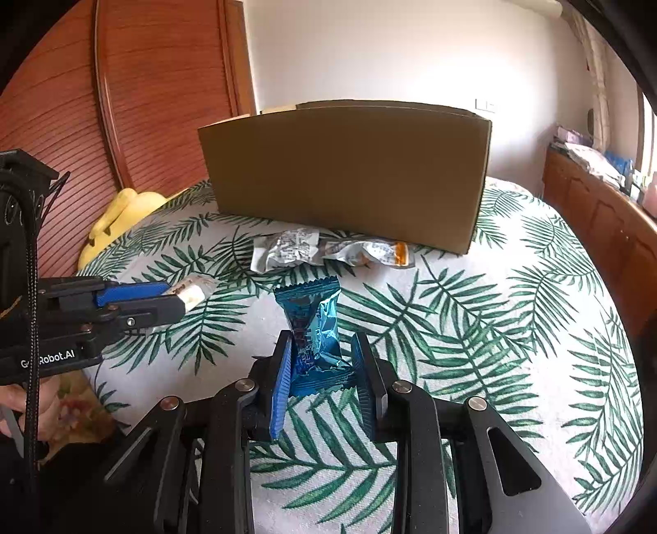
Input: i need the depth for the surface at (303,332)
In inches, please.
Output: 4.6 inches.
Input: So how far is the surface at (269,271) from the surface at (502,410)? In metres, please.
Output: 0.200 metres.
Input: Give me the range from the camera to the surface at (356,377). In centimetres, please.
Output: 10.3 centimetres.
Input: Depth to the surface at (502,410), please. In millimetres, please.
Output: 98 millimetres.
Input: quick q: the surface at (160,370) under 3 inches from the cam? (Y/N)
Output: N.
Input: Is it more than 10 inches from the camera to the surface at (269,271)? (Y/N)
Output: N.
